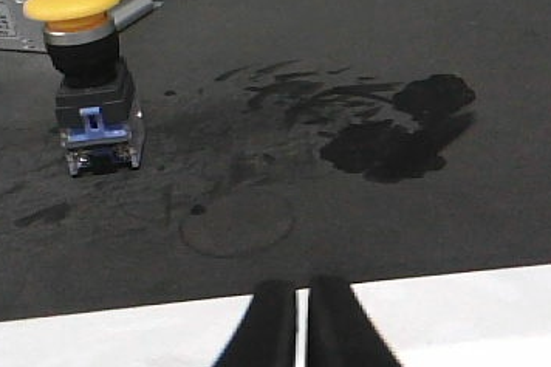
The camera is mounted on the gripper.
For the TCP to aim directly at the yellow-capped push-button switch at 71,6, the required in-plane correction is 87 mm to the left and 12 mm up.
The along-axis distance from the fingertips to the yellow-capped push-button switch at 71,6 works out to 202 mm.
